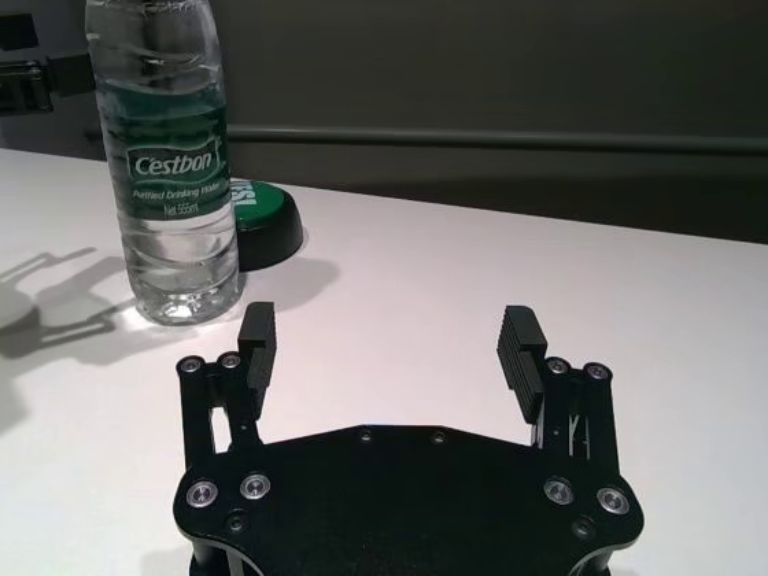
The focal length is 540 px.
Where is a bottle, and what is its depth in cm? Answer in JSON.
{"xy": [152, 41], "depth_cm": 23.5}
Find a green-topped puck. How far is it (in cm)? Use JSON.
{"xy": [265, 211], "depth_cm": 36.7}
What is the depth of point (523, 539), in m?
0.092
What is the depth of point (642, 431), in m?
0.242
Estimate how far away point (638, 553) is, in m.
0.193
